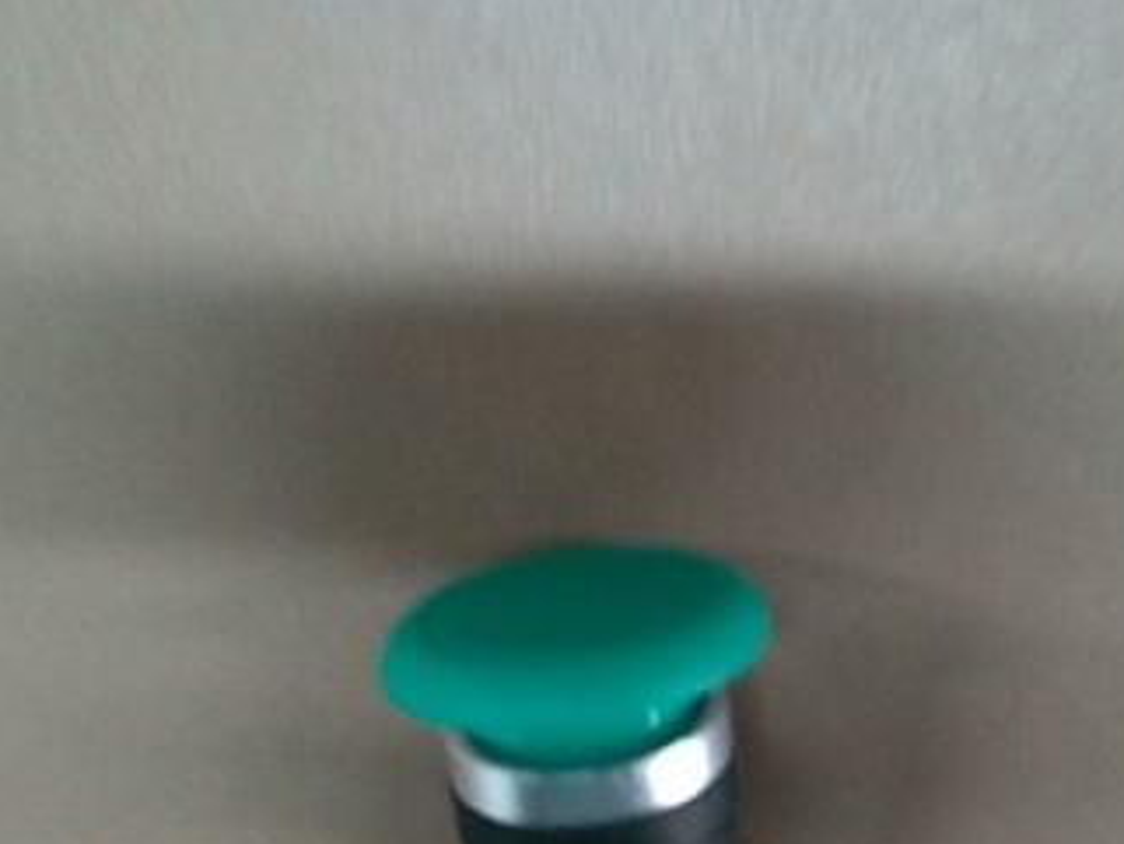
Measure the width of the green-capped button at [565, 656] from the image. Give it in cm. Approximately 3.7cm.
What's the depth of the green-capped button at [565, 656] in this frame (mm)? It's roughly 130mm from the lens.
